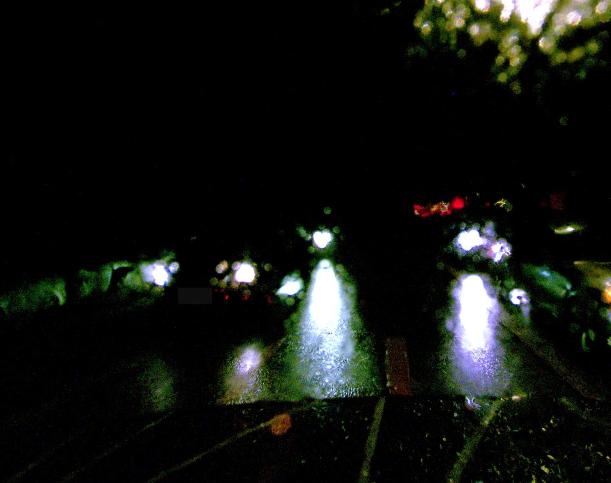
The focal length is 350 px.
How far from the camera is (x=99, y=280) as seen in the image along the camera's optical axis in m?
8.14

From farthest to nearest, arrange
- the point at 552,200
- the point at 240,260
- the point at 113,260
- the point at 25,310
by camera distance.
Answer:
1. the point at 552,200
2. the point at 113,260
3. the point at 25,310
4. the point at 240,260

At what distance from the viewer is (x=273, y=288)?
21.9 ft

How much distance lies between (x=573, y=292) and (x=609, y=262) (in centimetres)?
164

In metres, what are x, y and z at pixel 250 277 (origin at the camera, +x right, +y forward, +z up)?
(-0.83, 6.02, -0.57)

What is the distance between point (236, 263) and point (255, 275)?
349mm

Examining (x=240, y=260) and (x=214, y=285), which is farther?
(x=240, y=260)

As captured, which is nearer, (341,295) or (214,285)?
(214,285)

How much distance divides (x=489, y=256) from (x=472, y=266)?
1.25 metres

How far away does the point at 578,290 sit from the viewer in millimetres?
3394

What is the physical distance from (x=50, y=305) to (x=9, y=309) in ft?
1.92

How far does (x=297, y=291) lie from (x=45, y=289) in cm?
445

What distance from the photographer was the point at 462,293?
7.01m

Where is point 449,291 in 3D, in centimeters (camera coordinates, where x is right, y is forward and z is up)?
(318, 733, -114)

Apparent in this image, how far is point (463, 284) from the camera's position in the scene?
26.0 ft

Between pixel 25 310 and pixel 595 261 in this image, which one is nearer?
pixel 595 261

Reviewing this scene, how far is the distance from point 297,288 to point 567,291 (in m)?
6.28

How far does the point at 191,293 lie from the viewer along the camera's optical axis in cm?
572

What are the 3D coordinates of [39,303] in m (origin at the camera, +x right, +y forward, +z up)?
(-4.24, 6.94, -0.99)

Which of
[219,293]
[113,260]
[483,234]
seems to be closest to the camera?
[219,293]

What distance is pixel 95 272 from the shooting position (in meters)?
8.06

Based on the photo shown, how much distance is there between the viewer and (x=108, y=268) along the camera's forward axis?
27.8 ft

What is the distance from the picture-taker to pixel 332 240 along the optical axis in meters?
14.9
